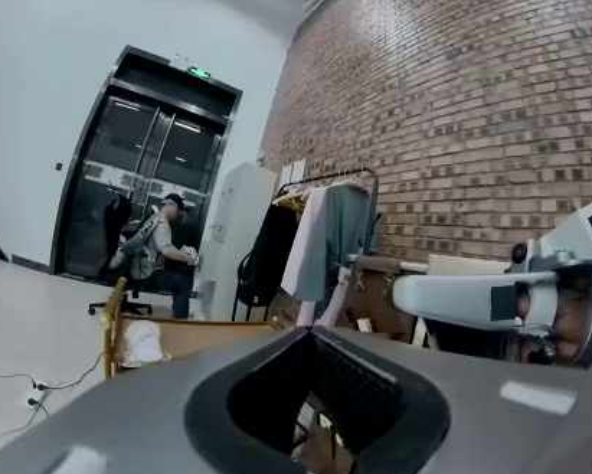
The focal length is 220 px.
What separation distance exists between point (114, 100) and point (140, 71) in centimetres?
56.7

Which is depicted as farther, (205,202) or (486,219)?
(205,202)

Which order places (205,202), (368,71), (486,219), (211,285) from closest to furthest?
(486,219), (368,71), (211,285), (205,202)

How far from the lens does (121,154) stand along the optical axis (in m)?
2.393

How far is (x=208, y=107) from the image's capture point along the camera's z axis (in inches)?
115.08

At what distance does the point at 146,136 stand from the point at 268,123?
72.33 inches

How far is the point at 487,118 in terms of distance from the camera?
738 mm

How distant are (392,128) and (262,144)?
237.7cm

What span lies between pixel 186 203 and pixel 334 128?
233.7 centimetres

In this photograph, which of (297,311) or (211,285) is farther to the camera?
(211,285)

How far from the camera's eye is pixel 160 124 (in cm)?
262.8

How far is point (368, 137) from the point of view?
139.0 cm

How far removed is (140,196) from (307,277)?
2855 mm

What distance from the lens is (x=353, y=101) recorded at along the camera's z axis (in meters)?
1.583

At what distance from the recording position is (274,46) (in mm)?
3233

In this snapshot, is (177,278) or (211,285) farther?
(211,285)

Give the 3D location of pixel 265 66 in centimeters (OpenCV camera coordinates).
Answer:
(-55.7, -299.4, 320.8)

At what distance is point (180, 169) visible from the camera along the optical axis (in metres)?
2.879

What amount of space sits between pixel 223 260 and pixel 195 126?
7.139 feet

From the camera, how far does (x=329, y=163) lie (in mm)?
1711

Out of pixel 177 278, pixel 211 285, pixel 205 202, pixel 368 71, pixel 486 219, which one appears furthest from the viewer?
pixel 205 202

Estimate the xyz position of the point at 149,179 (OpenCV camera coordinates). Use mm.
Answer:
(-2042, -777, 2647)

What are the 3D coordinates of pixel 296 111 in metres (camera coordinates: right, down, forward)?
(-0.008, -1.551, 2.451)
